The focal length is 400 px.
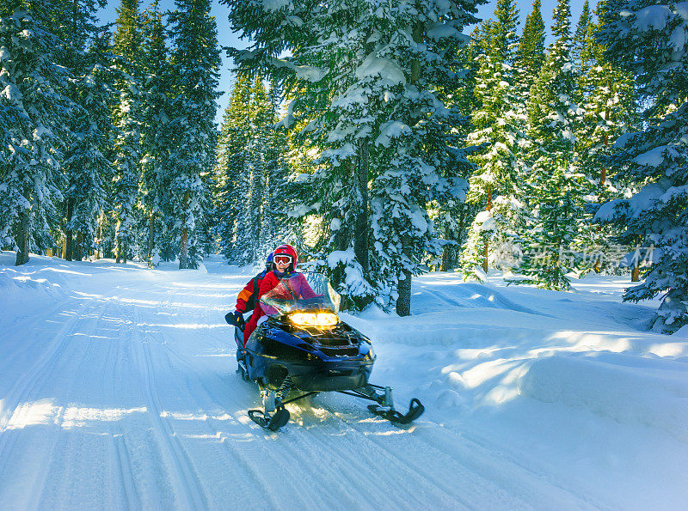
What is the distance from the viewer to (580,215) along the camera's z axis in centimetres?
2259

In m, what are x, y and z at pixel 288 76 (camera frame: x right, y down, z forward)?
(-1.56, -5.07, 11.21)

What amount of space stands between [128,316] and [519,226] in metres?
23.6

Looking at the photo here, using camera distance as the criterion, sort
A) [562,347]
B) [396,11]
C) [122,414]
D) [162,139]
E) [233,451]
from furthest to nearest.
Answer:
[162,139] → [396,11] → [562,347] → [122,414] → [233,451]

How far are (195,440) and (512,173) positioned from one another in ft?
79.7

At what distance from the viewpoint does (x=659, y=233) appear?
40.6 feet

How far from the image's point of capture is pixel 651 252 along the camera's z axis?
1233 cm

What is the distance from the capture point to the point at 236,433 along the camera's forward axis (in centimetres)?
416

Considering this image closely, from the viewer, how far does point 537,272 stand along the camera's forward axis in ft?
77.8

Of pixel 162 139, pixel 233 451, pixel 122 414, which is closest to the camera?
pixel 233 451

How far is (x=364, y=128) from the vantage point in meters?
10.5

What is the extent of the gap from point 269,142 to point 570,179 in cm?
2647

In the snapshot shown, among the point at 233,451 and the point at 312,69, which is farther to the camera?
the point at 312,69

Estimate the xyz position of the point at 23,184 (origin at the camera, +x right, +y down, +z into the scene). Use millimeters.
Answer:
(-16278, -3627, 20203)

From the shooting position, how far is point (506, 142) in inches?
931

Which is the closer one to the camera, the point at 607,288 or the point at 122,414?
the point at 122,414

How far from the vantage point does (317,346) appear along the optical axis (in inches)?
175

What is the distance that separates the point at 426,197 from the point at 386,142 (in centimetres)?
248

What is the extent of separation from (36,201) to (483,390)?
24388mm

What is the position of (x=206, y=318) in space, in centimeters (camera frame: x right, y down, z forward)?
(-400, 183, 1159)

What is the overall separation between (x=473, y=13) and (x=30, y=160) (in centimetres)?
2135

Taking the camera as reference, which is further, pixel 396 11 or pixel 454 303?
pixel 454 303

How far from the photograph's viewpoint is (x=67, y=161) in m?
25.6
